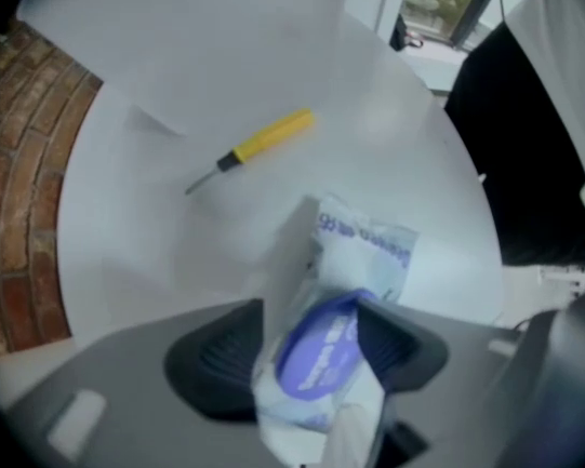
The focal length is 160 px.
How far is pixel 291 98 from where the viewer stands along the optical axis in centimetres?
16.6

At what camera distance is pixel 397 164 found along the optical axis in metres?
0.146

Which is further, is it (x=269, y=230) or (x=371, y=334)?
(x=269, y=230)

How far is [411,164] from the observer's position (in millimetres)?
144

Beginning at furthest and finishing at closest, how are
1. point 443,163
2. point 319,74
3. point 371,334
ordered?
point 319,74 > point 443,163 > point 371,334

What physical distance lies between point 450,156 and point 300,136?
0.193 m

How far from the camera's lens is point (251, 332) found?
81 mm

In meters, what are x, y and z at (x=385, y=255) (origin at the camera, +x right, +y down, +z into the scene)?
(0.077, 0.019, 0.122)

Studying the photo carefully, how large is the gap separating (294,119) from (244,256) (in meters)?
0.151

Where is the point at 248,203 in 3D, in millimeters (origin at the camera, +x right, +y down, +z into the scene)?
(-45, -30, 161)

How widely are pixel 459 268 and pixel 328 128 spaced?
0.726 ft

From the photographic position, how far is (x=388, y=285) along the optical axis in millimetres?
124

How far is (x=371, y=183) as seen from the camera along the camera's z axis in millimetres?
149

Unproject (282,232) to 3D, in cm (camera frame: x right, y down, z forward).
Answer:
(-0.9, -0.1, 15.6)

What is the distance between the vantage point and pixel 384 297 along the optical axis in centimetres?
12.7

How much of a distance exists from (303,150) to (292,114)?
0.045m

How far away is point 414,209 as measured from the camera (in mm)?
141

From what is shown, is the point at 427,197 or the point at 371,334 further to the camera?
the point at 427,197

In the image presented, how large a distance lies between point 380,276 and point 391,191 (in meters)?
0.088

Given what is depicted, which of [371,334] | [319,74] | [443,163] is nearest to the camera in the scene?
[371,334]

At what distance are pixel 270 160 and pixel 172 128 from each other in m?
0.159

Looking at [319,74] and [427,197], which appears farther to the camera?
[319,74]

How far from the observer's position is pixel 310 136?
16.0cm
